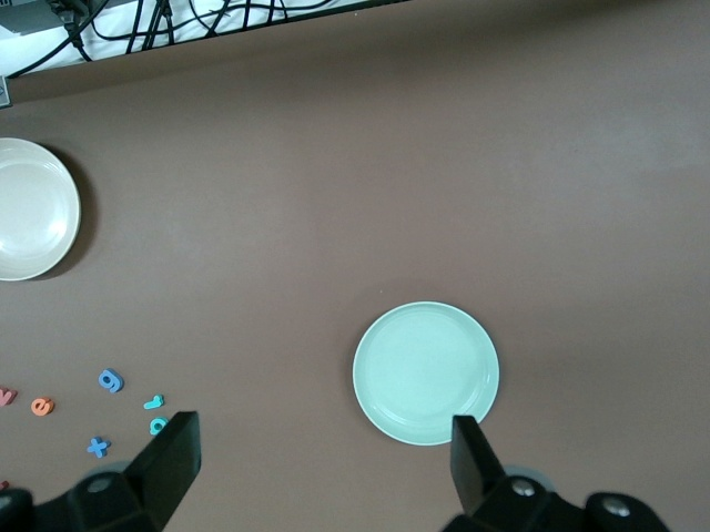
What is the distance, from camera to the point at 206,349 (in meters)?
0.613

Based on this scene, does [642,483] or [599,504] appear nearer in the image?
[599,504]

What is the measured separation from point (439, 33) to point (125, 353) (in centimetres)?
63.3

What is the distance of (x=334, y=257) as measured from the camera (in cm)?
60.2

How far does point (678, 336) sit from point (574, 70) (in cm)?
39.5

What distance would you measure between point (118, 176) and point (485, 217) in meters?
0.522

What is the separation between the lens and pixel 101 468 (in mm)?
624

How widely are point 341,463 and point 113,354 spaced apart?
0.365 m

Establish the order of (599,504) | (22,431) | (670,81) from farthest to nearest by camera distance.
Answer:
(22,431) → (670,81) → (599,504)

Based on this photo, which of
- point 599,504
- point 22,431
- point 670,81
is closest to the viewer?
point 599,504

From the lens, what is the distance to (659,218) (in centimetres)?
58.6

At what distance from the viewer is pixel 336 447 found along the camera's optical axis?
2.009ft

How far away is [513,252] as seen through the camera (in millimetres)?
594

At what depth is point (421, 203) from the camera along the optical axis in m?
0.596

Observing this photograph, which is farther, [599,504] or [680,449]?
[680,449]

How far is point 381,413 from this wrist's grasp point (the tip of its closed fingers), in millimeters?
460

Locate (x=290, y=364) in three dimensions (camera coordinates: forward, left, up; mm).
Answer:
(610, 96, -137)

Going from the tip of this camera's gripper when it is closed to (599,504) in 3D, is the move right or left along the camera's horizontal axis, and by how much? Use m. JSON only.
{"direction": "right", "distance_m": 0.066}

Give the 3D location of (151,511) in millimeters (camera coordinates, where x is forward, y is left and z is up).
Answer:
(114, 55, -66)

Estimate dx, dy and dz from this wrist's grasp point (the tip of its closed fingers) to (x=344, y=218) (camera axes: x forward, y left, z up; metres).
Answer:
(0.436, 0.008, 0.128)

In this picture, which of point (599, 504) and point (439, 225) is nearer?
point (599, 504)

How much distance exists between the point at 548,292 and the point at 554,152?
193 millimetres

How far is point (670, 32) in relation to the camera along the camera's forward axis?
1.893ft

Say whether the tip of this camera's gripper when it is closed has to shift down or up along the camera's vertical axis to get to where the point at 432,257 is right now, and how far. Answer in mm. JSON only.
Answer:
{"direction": "up", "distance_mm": 74}

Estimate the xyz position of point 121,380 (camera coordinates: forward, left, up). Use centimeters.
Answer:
(61.7, 34.2, -16.4)

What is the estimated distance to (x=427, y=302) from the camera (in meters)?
0.577

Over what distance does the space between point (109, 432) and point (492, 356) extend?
22.08 inches
